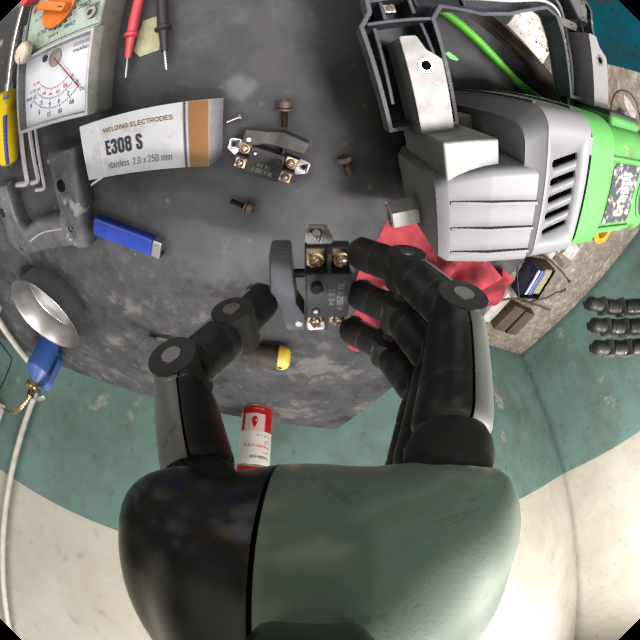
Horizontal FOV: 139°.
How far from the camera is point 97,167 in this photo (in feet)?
0.429

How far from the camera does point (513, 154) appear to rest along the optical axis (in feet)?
0.299

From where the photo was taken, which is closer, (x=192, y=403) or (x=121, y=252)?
(x=192, y=403)

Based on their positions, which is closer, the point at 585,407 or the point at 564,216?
the point at 564,216

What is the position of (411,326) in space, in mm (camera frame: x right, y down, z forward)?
(36, 3, 101)

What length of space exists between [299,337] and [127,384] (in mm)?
438

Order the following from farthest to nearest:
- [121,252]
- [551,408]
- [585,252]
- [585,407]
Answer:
1. [551,408]
2. [585,407]
3. [585,252]
4. [121,252]

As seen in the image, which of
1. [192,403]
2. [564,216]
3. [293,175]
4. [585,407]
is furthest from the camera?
[585,407]

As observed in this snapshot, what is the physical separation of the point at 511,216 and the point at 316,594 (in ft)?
0.526

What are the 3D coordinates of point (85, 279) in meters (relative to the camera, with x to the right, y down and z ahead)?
(-0.311, -0.054, 0.250)

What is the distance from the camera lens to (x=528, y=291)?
40.11 inches

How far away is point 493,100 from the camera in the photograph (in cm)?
8.9

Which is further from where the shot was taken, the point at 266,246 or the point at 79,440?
the point at 79,440

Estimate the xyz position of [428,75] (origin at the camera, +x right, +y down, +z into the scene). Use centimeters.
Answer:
(5.3, -11.9, 8.1)

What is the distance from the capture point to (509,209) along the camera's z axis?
10.5 centimetres

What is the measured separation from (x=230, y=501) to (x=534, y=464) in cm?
173.4

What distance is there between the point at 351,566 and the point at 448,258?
0.154 metres

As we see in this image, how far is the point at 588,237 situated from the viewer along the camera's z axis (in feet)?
0.340

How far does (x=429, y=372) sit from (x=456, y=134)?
12.1 cm

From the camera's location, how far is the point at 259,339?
0.121 meters

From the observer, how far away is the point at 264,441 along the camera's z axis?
0.463m

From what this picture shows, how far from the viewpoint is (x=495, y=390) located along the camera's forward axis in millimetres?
1242

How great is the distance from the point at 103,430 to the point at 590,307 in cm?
98.1
